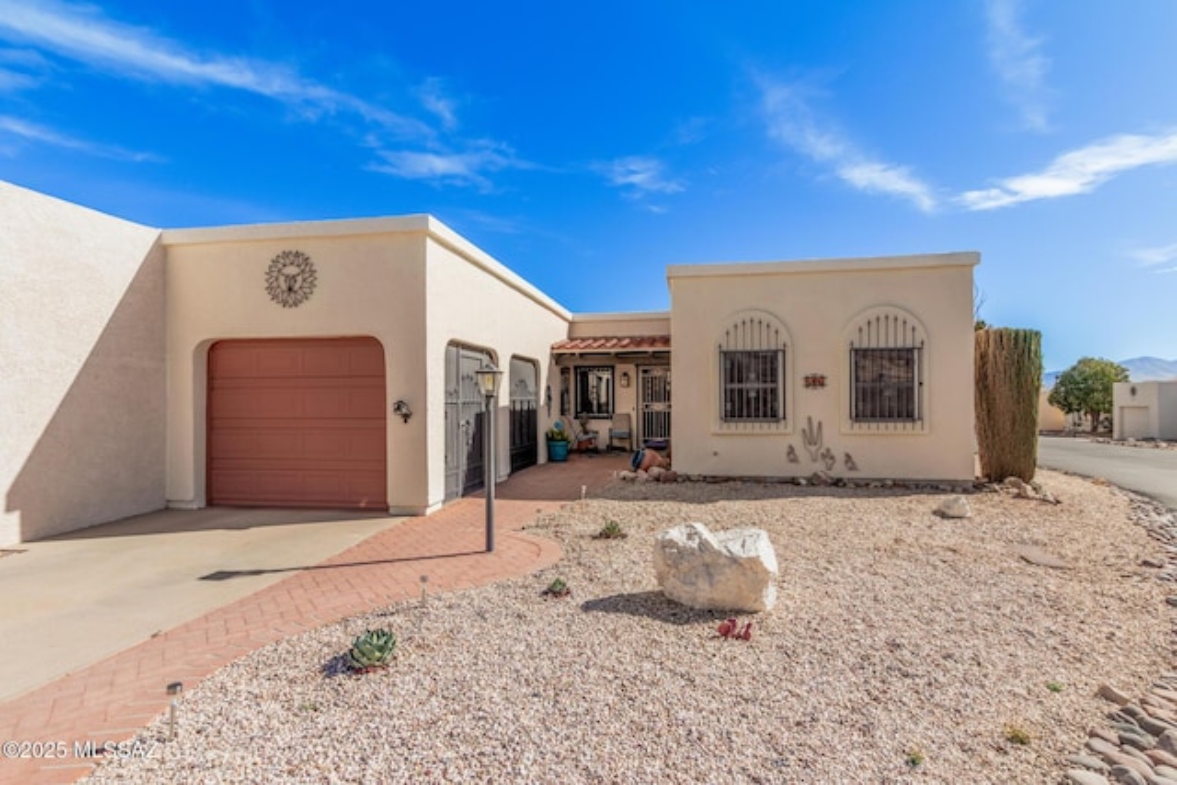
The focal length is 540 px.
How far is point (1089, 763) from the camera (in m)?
2.50
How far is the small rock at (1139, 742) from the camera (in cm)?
267.6
